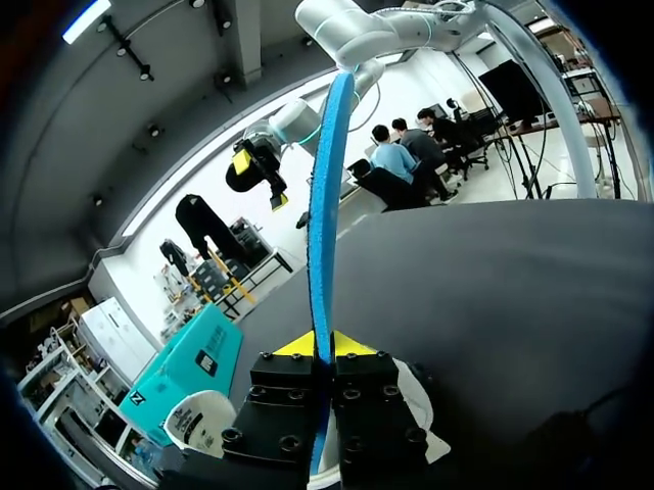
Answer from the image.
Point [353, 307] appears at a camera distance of 0.390 meters.
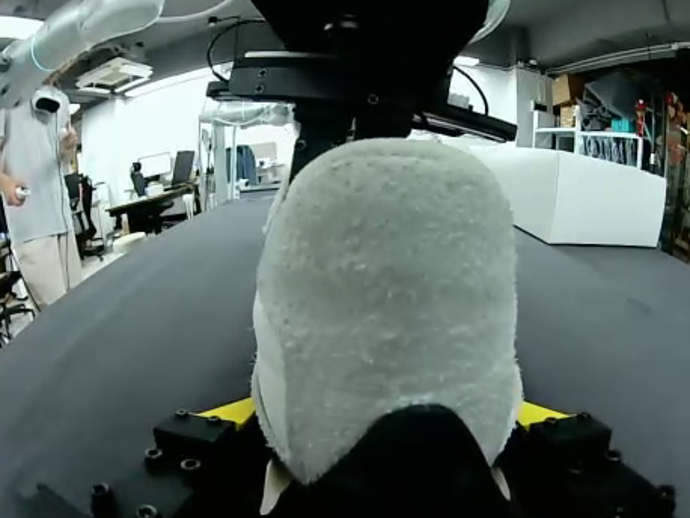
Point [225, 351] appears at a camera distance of 0.191 meters.
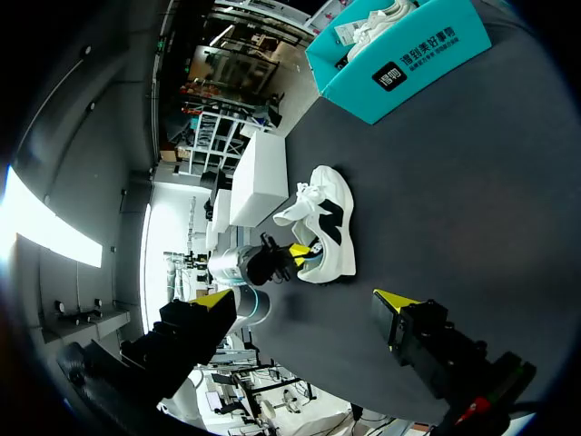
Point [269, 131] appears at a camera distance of 3.408 meters.
